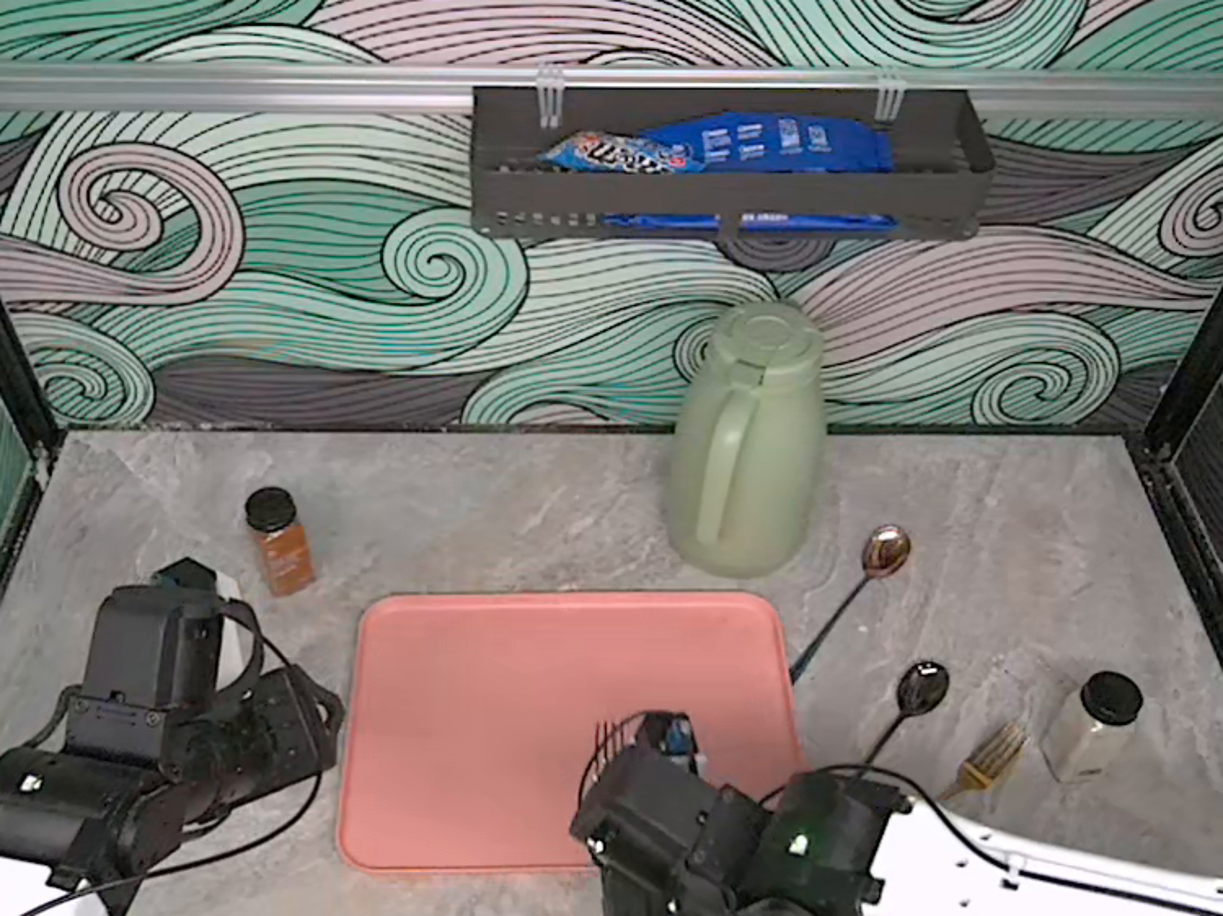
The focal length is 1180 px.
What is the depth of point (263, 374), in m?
1.234
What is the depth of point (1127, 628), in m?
1.084
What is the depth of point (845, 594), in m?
1.108
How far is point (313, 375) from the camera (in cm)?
122.6
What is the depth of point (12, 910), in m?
0.483
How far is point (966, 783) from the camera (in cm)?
96.4
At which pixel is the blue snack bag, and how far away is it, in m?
(719, 142), 0.943 m
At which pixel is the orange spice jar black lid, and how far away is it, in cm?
(271, 509), 104.0 cm
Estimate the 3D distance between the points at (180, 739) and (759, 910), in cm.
30.5
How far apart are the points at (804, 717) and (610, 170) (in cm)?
48.3
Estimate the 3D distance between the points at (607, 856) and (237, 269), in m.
0.741
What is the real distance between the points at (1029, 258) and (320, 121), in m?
0.667
